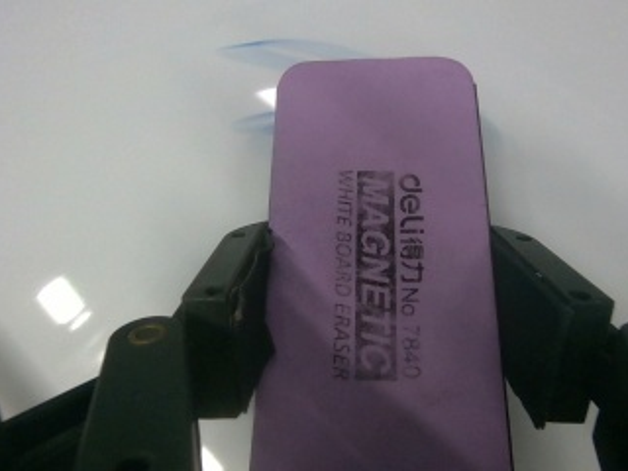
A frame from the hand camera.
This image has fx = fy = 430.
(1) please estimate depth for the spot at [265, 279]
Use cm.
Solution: 8 cm
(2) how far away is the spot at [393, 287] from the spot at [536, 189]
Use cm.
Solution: 7 cm
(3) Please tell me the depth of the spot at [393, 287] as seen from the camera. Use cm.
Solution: 8 cm
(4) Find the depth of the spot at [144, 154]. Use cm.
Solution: 14 cm
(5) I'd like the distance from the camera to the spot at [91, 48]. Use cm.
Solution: 16 cm
